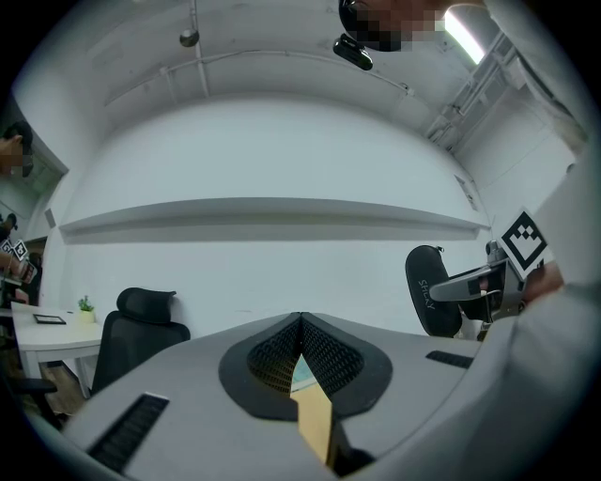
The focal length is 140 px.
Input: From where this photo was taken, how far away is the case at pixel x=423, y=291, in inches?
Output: 7.5
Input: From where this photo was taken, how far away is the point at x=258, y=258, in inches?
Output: 27.1
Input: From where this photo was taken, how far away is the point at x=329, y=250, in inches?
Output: 29.8
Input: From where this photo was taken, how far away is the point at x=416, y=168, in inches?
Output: 39.1
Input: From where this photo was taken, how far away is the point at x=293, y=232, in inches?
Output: 30.0
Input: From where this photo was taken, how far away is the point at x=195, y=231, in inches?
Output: 26.9
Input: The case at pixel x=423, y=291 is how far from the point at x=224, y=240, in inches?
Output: 31.2
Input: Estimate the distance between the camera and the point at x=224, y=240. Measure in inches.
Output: 27.2
